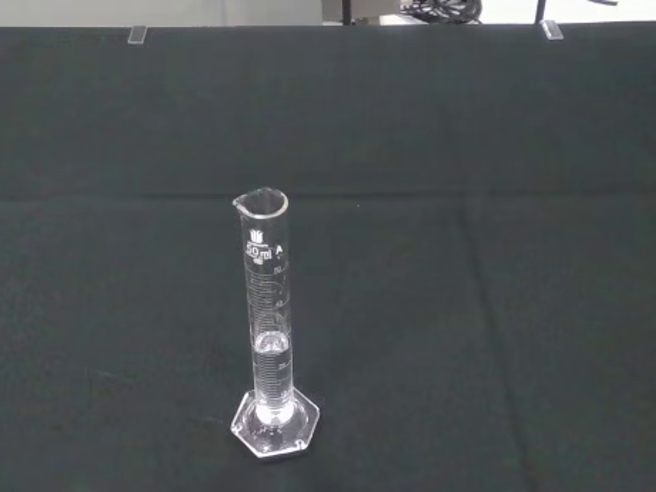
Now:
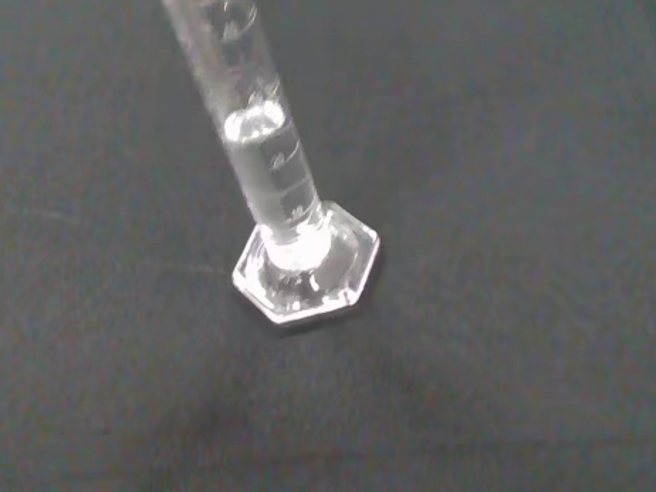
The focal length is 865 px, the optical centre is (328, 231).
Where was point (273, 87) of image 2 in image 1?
[288, 329]
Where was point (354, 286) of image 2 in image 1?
[305, 439]
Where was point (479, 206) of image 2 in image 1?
[376, 396]
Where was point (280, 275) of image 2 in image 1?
[262, 428]
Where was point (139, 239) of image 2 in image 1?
[166, 396]
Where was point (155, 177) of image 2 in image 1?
[174, 355]
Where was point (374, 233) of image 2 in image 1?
[317, 408]
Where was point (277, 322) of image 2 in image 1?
[259, 456]
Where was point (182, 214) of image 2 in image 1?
[193, 382]
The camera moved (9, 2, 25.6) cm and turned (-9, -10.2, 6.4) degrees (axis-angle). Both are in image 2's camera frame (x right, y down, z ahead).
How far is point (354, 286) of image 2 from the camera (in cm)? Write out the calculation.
Same point in image 1: (305, 439)
Lens distortion: small
With the camera's turn undone = (305, 439) rotated by (9, 10.2, -6.4) degrees = (474, 294)
Shift in x = 474 - 354 = 120 px
Pixels from centre = 474 - 328 = 146 px
Depth = (focal length × move right - pixels from centre × move ahead) / shift = (865 × 9 - 146 × 25.6) / 120 = (7785 - 3737.6) / 120 = 4047.4 / 120 = 33.7 cm
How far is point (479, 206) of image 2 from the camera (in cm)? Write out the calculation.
Same point in image 1: (376, 396)
Lens distortion: small
With the camera's turn undone = (376, 396) rotated by (9, 10.2, -6.4) degrees = (542, 246)
Shift in x = 542 - 479 = 63 px
Pixels from centre = 542 - 328 = 214 px
Depth = (focal length × move right - pixels from centre × move ahead) / shift = (865 × 9 - 214 × 25.6) / 63 = (7785 - 5478.4) / 63 = 2306.6 / 63 = 36.6 cm
